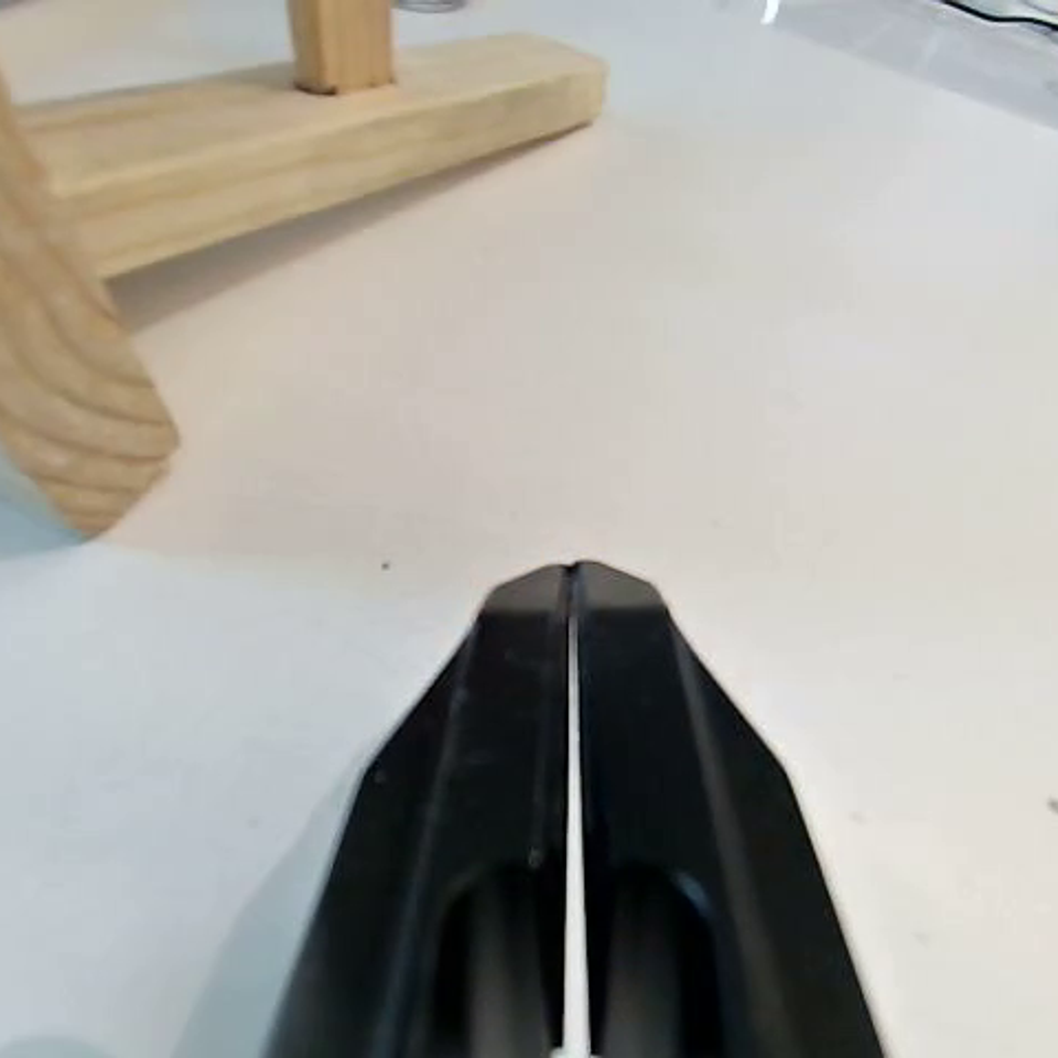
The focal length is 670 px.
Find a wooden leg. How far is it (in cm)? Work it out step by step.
Location: (342, 34)
Edge pixels: (294, 47), (391, 47)
Size in the image = 391 - 294 = 97 px
Physical size: about 2.7 cm
Distance from the camera = focal length * physical size / size in the image = 670 * 2.7 / 97 = 18.6 cm
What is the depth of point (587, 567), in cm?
9.4
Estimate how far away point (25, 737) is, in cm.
10.4
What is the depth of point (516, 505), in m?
0.144
